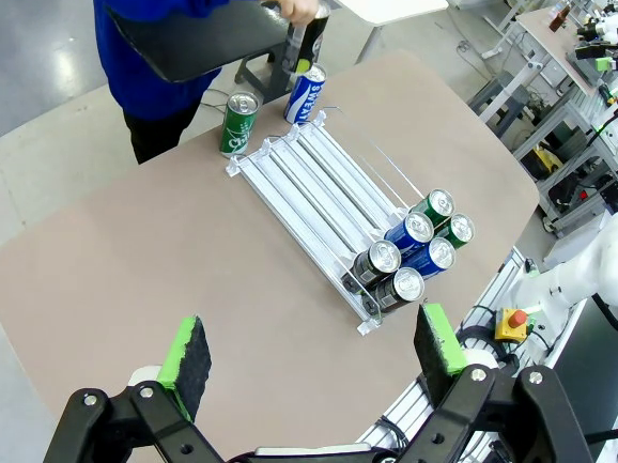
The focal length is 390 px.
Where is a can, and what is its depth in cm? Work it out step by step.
Position in the image: (243, 105)
Edges: (223, 120), (252, 129)
Span in the image = sqrt((252 - 223)**2 + (129 - 120)**2) = 30 px
Actual span ~ 5.1 cm
Depth = focal length * actual span / span in the image = 390 * 5.1 / 30 = 66.3 cm
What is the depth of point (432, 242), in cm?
56.6
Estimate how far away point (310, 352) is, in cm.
58.8
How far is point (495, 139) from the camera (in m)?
0.966
